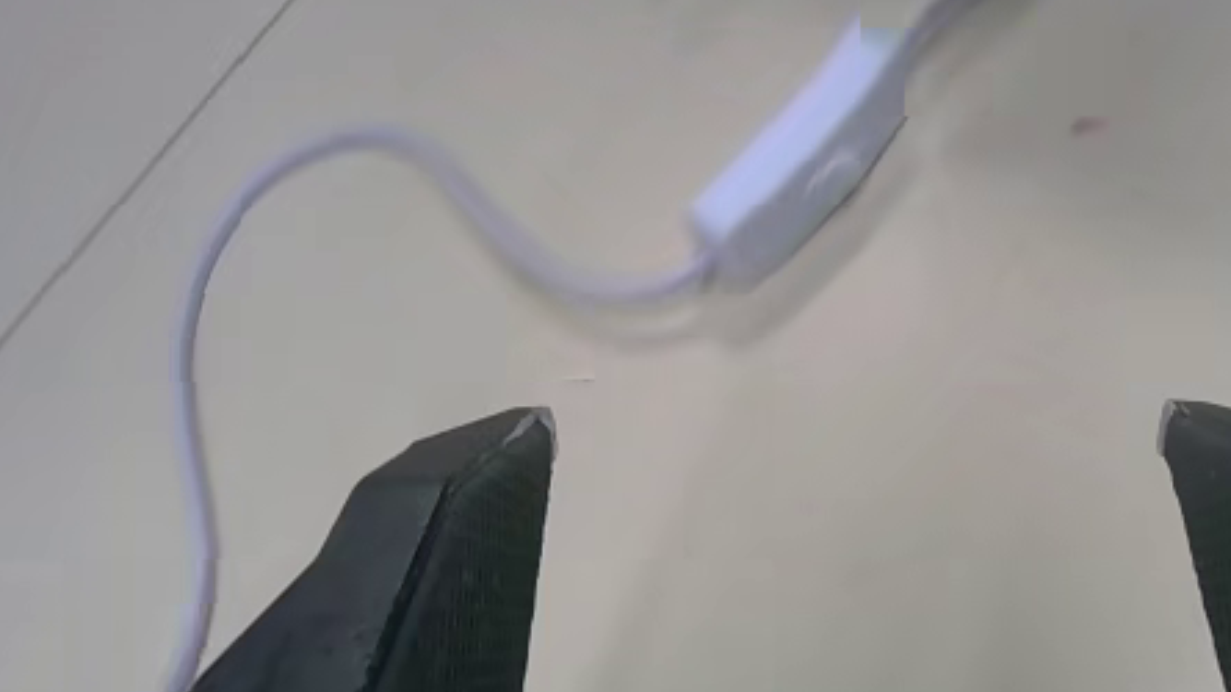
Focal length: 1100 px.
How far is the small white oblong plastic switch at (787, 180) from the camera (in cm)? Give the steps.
Real size: about 6.1 cm
Opposite edges: (712, 266), (901, 53)
Apparent size = sqrt((901 - 712)^2 + (266 - 53)^2) = 285 px
Distance from the camera = focal length * real size / apparent size = 1100 * 6.1 / 285 = 23.5 cm
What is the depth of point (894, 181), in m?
0.250
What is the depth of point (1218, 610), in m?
0.092
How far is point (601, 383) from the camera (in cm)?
23.9
